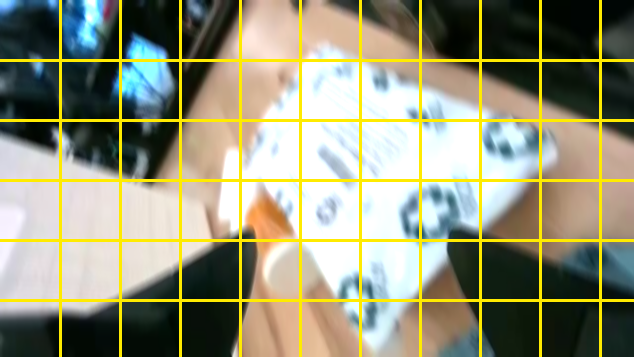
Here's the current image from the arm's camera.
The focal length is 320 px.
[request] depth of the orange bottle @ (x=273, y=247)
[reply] 19.9 centimeters
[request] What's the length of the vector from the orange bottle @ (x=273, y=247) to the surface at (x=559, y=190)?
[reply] 14.8 centimeters
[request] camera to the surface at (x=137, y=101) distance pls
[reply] 60.9 centimeters
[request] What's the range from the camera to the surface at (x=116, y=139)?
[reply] 56.9 centimeters
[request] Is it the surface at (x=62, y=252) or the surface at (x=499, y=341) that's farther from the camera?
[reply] The surface at (x=62, y=252)
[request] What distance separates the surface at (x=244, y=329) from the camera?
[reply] 25.6 centimeters
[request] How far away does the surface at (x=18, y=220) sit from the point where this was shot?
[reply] 23.7 centimeters
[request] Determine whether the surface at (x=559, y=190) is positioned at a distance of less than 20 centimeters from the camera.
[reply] Yes
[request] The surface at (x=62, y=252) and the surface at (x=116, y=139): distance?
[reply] 39.0 centimeters
